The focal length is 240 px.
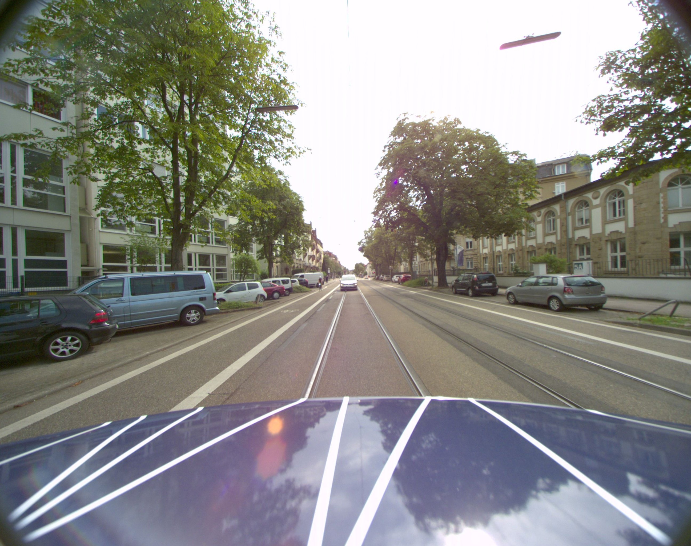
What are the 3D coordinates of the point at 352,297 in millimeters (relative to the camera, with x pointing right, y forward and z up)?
(369, 17762, -1608)

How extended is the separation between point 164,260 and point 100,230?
4141 millimetres

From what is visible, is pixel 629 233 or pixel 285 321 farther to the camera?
pixel 629 233

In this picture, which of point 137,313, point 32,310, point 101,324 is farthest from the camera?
point 137,313

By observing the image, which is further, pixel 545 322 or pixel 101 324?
pixel 545 322

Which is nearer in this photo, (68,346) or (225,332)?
(68,346)

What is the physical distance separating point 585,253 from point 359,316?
21.5 m

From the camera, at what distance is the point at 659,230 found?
15.1m

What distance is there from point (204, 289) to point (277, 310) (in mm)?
4435

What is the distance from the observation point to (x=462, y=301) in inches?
567

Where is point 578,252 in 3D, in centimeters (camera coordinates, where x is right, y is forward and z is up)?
(1937, 2025, 191)

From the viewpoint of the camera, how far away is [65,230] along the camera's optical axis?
39.6ft

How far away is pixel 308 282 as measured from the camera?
31578 mm

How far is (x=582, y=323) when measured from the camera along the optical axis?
7730 mm

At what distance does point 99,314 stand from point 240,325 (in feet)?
12.8

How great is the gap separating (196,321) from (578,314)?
14.0 metres

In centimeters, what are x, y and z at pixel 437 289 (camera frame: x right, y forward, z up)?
(840, 2256, -132)

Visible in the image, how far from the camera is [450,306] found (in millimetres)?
11670

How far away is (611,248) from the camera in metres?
17.8

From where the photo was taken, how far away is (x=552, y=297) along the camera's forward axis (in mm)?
9542

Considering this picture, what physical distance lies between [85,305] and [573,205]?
29813 millimetres

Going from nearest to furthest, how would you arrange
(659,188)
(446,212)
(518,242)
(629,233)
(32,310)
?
1. (32,310)
2. (659,188)
3. (629,233)
4. (446,212)
5. (518,242)

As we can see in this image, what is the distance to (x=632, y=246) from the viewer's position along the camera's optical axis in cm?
1622
